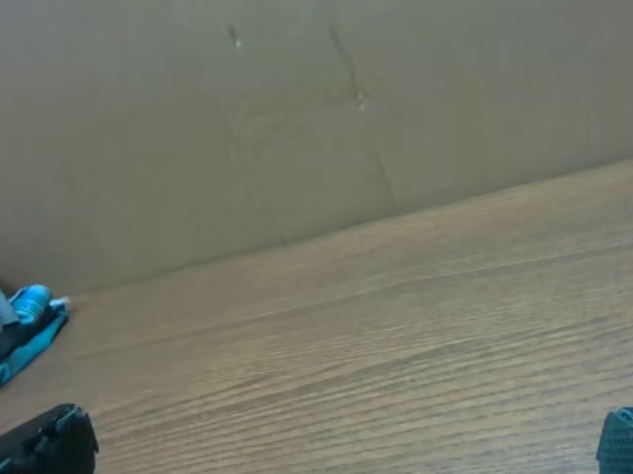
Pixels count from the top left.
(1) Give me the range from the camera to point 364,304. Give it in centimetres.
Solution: 50.1 cm
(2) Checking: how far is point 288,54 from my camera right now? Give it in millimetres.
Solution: 585 mm
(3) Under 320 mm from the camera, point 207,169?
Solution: no
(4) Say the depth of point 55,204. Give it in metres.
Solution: 0.723 m
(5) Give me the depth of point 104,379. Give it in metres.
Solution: 0.545 m
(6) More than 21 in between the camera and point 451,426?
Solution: no
